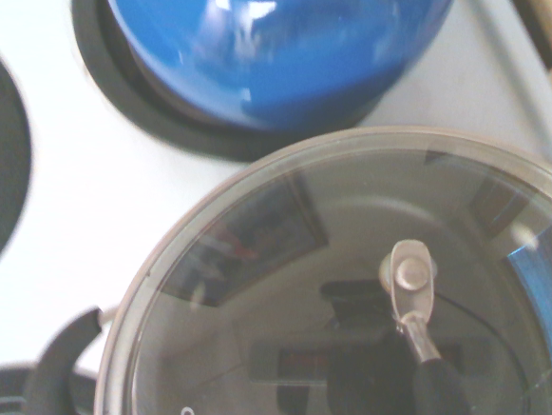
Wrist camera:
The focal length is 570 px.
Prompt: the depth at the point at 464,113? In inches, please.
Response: ~12.8 in

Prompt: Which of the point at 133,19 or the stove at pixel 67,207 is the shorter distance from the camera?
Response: the point at 133,19

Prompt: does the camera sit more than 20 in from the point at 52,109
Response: no

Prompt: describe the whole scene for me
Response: Close-up looking down at a white stovetop with dark round burners. A large pot with a clear, metal-rimmed lid fills the lower part of the view, and its lid reflects the surroundings. A shiny blue piece of cookware is partly visible at the top.

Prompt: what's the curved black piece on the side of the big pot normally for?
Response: gripping and lifting the pot

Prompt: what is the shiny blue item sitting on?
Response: a dark round stove burner

